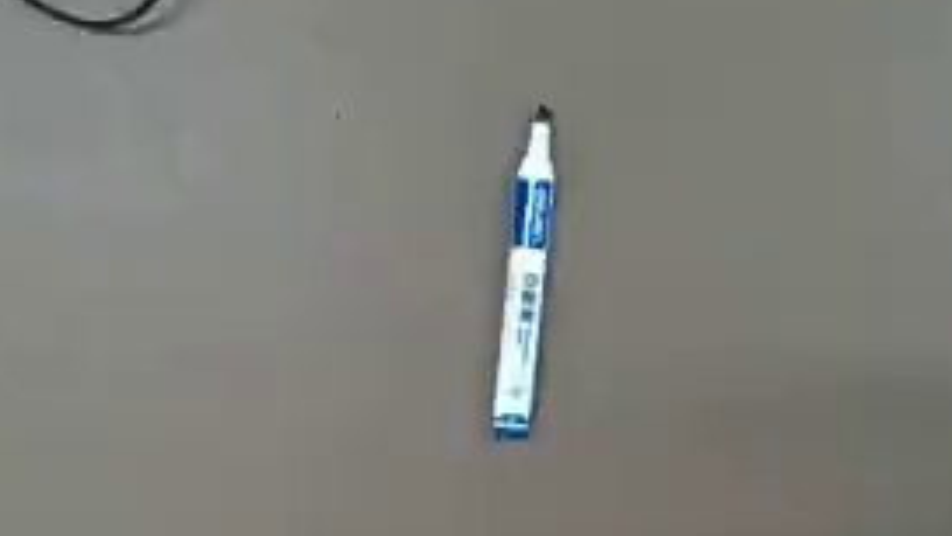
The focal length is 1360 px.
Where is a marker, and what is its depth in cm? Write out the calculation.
Location: (533, 183)
Edges: (510, 440), (543, 109)
Size in the image = √((543 − 510)² + (440 − 109)²) = 333 px
Physical size ≈ 13.8 cm
Distance from the camera = focal length × physical size / size in the image = 1360 × 13.8 / 333 = 56.4 cm
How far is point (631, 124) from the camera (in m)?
0.562
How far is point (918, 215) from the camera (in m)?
0.564
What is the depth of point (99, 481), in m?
0.592
